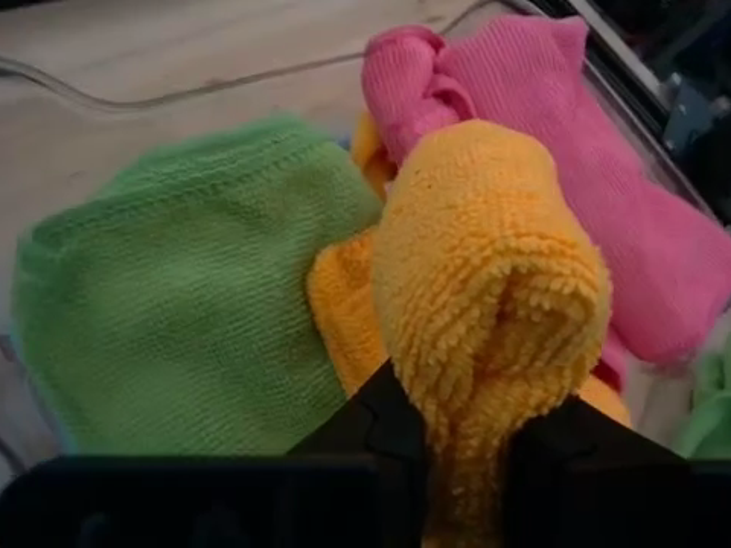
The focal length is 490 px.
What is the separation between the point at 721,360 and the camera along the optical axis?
340mm

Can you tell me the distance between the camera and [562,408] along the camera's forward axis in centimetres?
6.9

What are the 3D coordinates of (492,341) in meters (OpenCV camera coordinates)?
(0.018, 0.010, 0.068)

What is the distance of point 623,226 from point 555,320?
12.3cm

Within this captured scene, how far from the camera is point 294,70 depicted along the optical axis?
0.271 meters

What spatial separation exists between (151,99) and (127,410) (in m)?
0.154

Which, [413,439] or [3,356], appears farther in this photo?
[3,356]

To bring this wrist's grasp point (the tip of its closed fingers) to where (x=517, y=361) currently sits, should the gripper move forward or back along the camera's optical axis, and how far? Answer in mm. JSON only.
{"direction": "back", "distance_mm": 40}

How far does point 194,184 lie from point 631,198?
5.76 inches

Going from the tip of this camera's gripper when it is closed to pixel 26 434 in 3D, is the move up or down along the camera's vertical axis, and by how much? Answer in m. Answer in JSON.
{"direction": "down", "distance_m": 0.026}

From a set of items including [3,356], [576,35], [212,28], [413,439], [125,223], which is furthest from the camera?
[212,28]

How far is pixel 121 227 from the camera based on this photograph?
0.113 m

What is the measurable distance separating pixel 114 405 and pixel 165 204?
0.047 m

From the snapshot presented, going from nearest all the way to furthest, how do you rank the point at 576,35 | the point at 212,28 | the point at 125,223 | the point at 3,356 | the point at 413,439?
the point at 413,439 < the point at 125,223 < the point at 3,356 < the point at 576,35 < the point at 212,28

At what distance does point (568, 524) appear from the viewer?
0.178 feet

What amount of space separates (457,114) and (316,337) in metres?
0.101

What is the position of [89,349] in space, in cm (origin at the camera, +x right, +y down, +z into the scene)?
(-6.1, 1.7, 11.5)

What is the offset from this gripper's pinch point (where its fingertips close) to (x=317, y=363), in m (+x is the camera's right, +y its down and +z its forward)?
(-0.032, 0.002, 0.014)

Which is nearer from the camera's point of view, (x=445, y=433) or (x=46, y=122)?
(x=445, y=433)

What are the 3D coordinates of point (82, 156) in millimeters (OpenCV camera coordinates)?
(-106, -44, 195)

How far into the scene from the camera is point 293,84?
0.263 m

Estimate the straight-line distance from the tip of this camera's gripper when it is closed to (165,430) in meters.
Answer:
0.066

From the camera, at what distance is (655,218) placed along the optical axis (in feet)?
0.570

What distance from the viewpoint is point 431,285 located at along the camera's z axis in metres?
0.068

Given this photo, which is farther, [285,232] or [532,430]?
[285,232]

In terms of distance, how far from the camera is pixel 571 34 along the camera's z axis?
18.7cm
